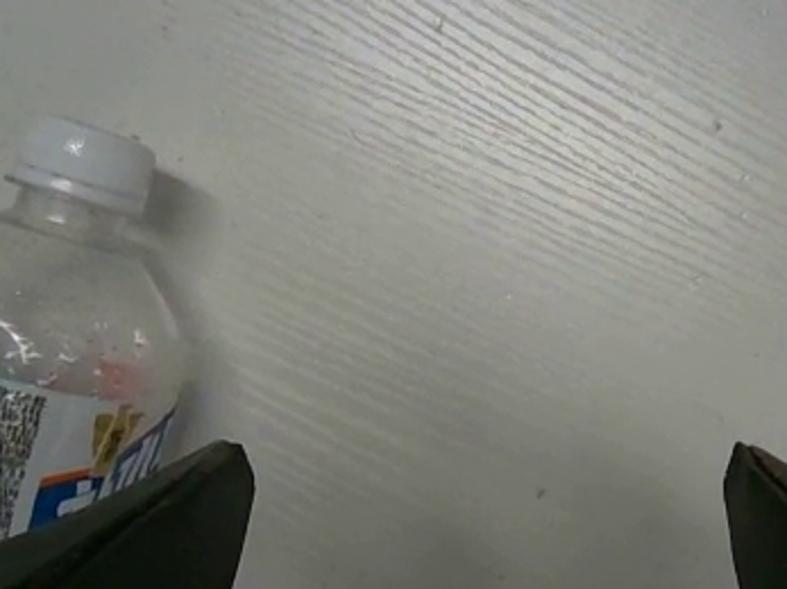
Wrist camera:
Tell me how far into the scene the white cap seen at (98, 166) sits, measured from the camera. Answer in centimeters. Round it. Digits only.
21
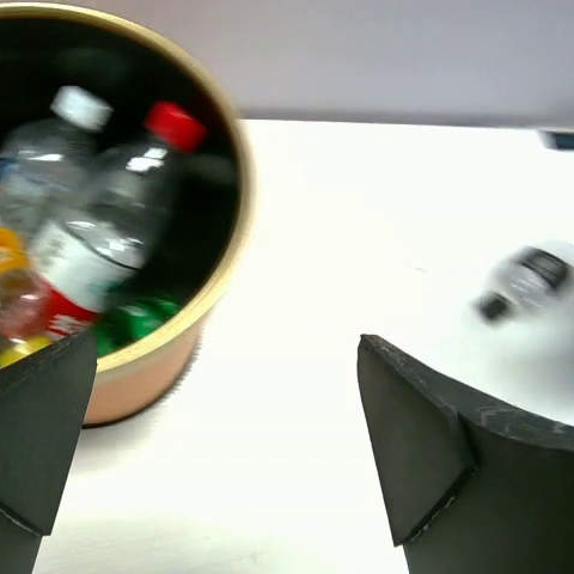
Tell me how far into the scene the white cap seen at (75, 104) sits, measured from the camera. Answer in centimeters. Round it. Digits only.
32
